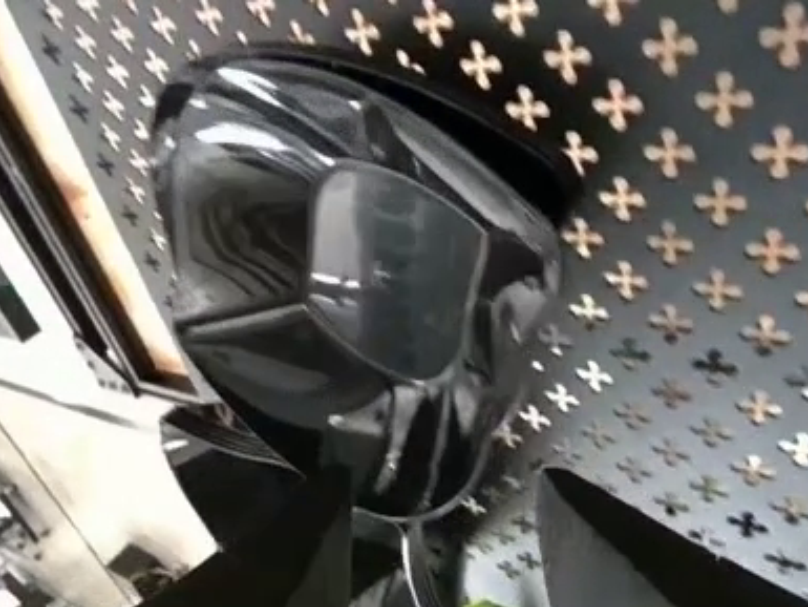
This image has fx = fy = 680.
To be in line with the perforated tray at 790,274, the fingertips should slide 6 cm to the right.
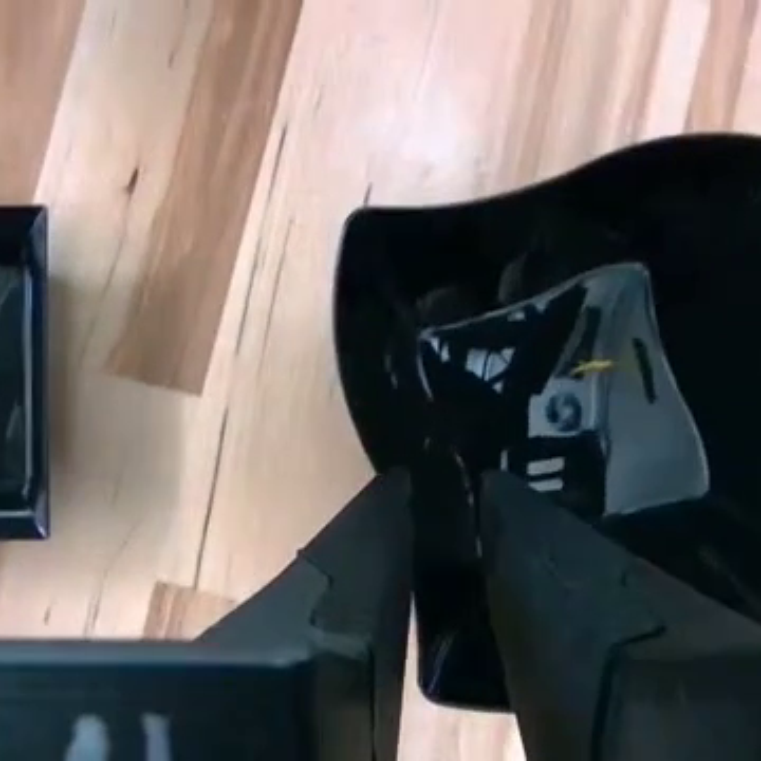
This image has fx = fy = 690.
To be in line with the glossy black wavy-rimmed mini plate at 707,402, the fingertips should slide 5 cm to the right.
